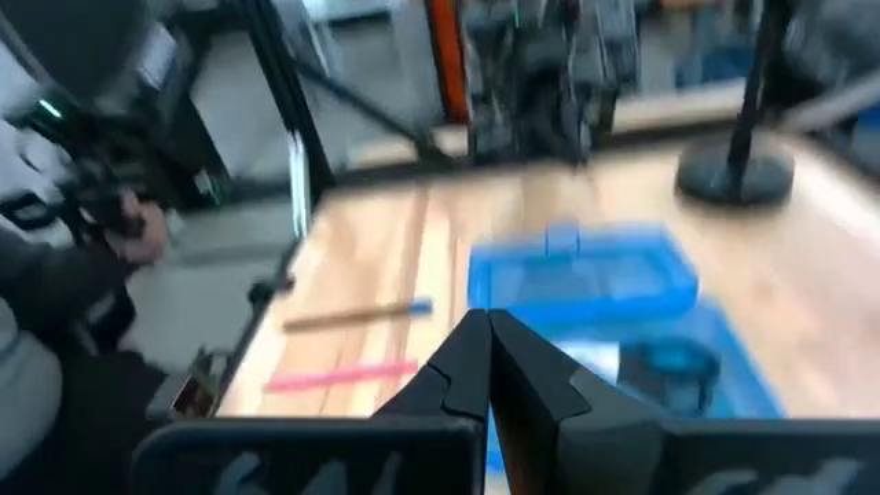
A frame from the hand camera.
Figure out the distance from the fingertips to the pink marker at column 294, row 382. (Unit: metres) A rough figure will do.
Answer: Roughly 0.37 m
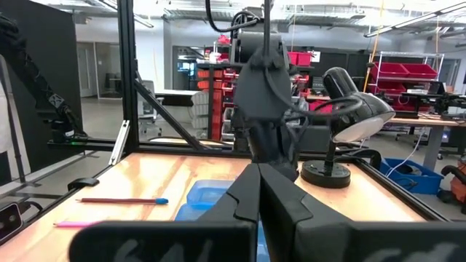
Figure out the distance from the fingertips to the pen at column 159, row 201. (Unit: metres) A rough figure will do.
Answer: Roughly 0.41 m
